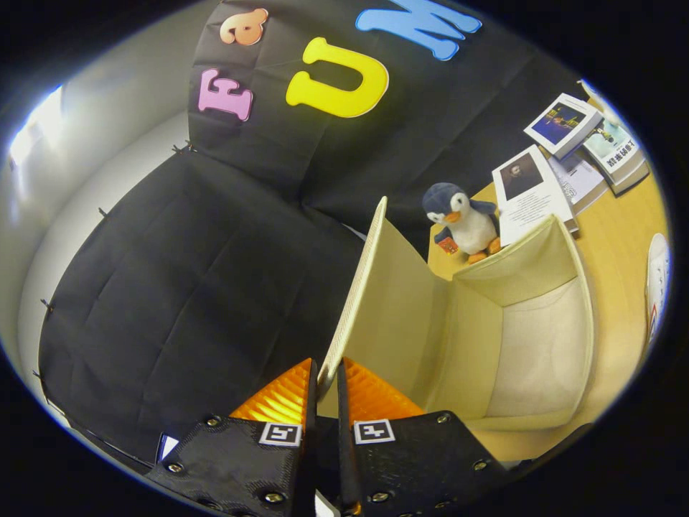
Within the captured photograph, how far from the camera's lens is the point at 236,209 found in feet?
3.050

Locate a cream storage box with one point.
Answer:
(568, 287)

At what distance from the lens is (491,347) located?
0.311 m

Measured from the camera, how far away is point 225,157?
0.981 meters

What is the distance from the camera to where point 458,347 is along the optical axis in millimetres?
279

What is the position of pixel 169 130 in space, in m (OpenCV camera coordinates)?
(-1.668, -1.485, 1.477)

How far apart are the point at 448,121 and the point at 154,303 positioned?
1.204 metres

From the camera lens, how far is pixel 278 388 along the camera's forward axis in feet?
0.312

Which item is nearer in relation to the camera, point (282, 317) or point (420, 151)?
point (420, 151)

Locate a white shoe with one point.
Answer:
(657, 287)

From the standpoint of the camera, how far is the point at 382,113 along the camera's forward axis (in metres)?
0.621

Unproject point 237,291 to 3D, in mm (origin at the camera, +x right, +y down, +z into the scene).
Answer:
(-387, 134, 783)

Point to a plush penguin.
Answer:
[463, 220]

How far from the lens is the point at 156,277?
66.2 cm

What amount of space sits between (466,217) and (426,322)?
329mm

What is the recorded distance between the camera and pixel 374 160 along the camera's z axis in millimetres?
800

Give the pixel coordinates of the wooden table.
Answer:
(622, 237)

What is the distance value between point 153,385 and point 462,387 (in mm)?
893

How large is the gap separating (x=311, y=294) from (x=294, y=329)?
17.4cm

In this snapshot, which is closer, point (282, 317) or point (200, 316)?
point (200, 316)

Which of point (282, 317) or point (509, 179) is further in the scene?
point (282, 317)
